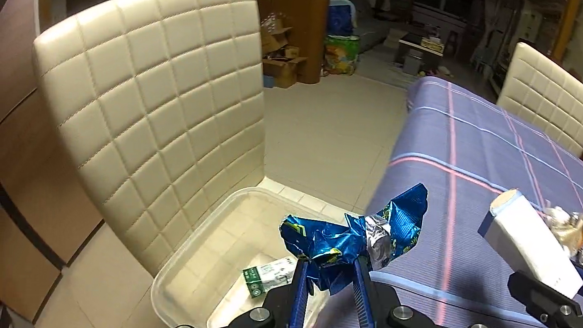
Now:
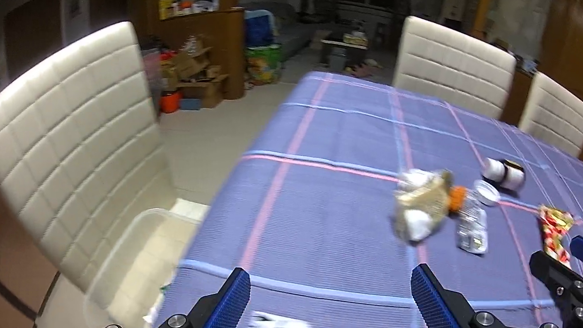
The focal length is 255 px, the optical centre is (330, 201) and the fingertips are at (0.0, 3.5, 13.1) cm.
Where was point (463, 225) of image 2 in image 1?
out of view
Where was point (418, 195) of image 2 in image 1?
[569, 232]
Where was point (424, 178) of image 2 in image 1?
[566, 216]
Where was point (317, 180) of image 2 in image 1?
[482, 199]
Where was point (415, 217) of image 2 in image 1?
[564, 252]
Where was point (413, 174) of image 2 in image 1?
[556, 210]
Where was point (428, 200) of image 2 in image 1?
[573, 238]
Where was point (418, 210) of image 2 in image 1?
[566, 245]
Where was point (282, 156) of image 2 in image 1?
[447, 166]
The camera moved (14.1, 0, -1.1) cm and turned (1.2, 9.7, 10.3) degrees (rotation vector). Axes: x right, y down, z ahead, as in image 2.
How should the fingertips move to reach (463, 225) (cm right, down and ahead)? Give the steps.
Match in image 1: out of view, so can't triangulate
Estimated depth ≈ 25.1 cm
Right of the camera ≈ 14.5 cm
Down from the camera ≈ 2.7 cm
From the fingertips = (right, down, depth) - fingertips = (14.5, 2.7, 25.1) - (0.0, 3.5, 13.1) = (14.5, -0.8, 12.0) cm
Between the fingers? no
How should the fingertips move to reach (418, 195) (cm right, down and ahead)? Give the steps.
Match in image 1: (569, 232)
Lens distortion: too large to triangulate
Estimated depth ≈ 23.2 cm
Right of the camera ≈ 8.3 cm
Down from the camera ≈ -0.6 cm
From the fingertips = (right, down, depth) - fingertips = (8.3, -0.6, 23.2) - (0.0, 3.5, 13.1) = (8.3, -4.1, 10.1) cm
Between the fingers? no
